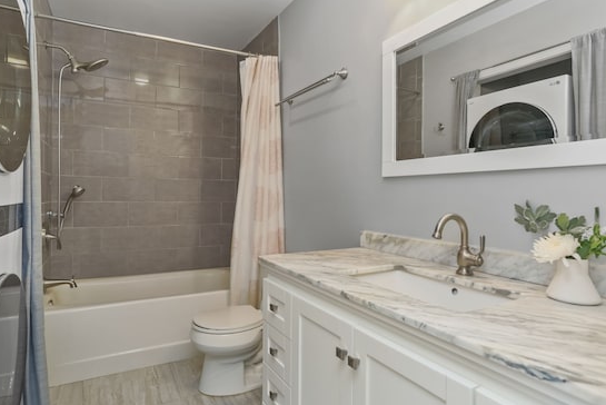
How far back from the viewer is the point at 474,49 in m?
1.33

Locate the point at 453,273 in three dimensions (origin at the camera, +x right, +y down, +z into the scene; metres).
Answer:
(0.52, 0.25, 1.26)

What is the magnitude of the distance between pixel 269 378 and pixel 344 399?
53 centimetres

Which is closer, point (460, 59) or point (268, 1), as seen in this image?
point (460, 59)

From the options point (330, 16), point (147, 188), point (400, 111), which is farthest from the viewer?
point (147, 188)

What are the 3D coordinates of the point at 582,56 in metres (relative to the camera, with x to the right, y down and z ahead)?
(0.79, -0.42, 1.04)

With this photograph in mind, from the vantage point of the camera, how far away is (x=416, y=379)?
2.60 ft

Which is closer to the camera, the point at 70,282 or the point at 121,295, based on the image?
the point at 70,282

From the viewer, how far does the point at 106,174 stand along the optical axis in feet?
9.24

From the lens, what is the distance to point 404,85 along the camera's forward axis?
62.9 inches

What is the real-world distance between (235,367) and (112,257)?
1.54m

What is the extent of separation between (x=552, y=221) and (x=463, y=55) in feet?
2.27

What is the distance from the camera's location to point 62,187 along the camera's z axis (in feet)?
8.74

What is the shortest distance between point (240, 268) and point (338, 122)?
1220 mm

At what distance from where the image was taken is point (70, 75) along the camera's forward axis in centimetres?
266

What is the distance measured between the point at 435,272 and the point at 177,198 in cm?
243

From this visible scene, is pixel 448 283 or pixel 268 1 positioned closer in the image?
pixel 448 283

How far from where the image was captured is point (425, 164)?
1.48 metres

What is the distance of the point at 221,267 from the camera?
3.25 m

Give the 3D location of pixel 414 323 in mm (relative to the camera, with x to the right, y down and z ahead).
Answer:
(244, 267, 795)

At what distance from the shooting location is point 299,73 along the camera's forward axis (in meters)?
2.39

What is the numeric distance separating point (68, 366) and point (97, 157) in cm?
155

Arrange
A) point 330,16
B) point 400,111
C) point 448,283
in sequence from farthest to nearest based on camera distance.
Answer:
point 330,16 → point 400,111 → point 448,283
